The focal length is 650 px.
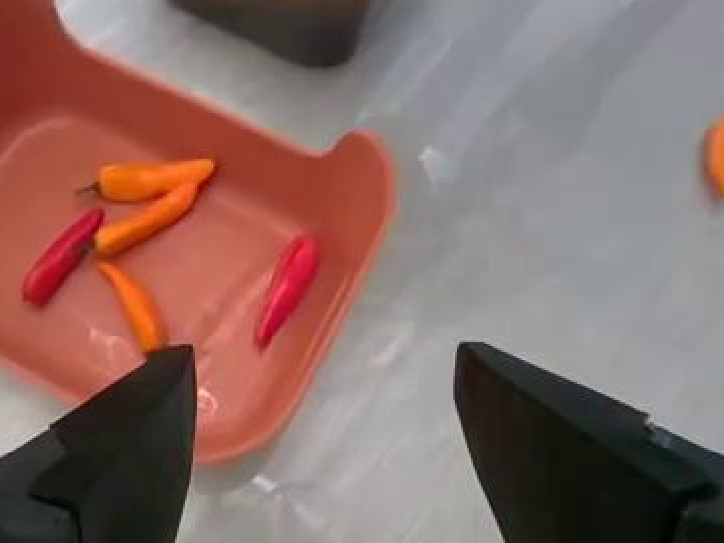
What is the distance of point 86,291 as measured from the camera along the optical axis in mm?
282

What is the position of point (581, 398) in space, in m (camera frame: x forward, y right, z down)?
(0.087, 0.028, 0.016)

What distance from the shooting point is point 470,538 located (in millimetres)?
279

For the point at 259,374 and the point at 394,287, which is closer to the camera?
the point at 259,374

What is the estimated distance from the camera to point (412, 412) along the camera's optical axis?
294 millimetres

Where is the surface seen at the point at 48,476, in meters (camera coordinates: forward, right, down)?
(0.060, -0.031, 0.020)

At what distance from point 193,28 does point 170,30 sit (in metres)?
0.01

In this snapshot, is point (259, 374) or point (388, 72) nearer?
point (259, 374)

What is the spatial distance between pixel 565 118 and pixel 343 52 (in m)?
0.13

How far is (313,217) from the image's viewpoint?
0.30 m

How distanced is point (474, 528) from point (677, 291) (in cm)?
15.8

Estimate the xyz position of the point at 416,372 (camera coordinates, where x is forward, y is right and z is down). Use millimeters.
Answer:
(302, 24, 46)

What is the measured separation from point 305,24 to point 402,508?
0.770 feet

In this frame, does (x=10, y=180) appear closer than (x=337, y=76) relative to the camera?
Yes

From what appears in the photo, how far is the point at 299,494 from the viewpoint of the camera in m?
0.27

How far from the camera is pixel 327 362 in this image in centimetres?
29.6

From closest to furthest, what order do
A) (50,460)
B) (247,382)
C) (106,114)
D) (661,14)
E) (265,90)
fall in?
(50,460)
(247,382)
(106,114)
(265,90)
(661,14)

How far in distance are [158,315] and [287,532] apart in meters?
0.11

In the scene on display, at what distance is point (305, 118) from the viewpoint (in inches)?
13.55

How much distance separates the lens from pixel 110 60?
27.6 centimetres

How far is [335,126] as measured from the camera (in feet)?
1.13

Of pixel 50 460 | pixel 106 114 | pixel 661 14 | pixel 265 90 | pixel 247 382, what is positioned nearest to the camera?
pixel 50 460

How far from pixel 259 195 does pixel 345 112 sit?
2.99 inches
